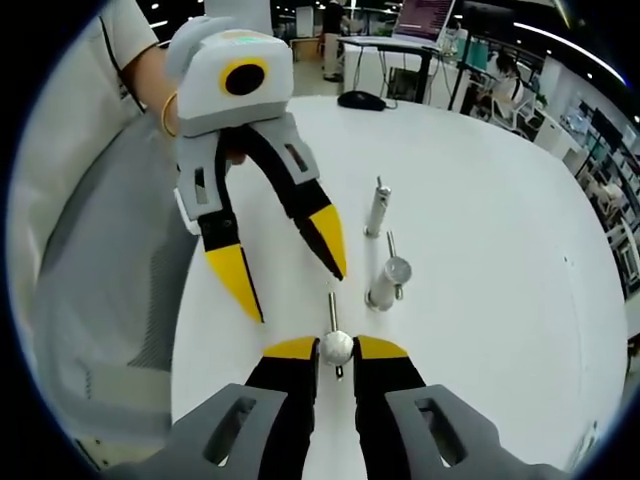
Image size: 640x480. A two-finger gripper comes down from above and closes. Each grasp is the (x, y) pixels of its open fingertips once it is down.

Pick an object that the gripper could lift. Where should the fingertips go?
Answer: [[358, 300], [414, 273]]

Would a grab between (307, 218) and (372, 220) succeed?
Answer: No

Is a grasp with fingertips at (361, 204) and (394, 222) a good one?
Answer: Yes

